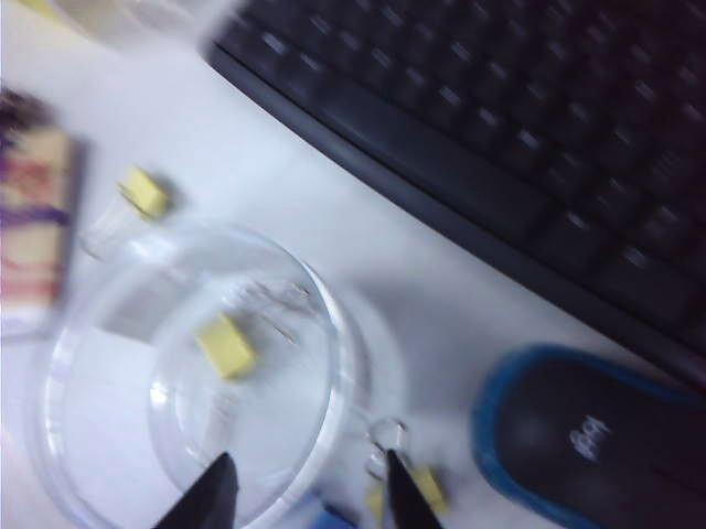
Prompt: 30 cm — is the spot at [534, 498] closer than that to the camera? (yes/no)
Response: Yes.

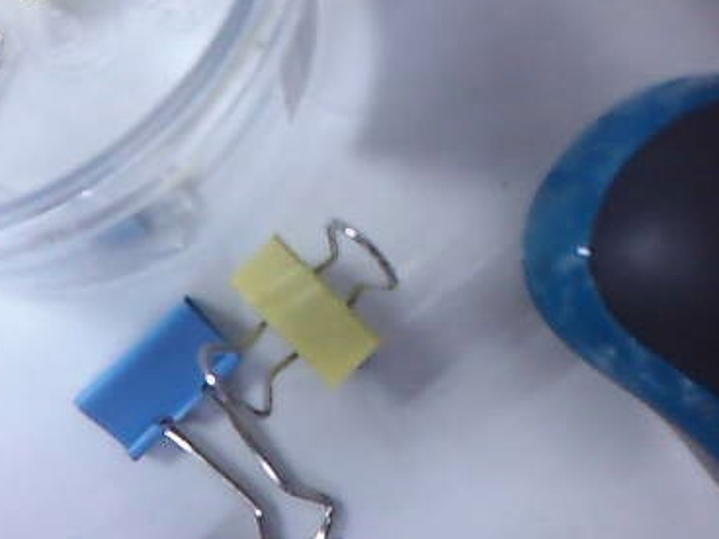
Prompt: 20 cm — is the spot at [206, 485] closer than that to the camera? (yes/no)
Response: Yes.

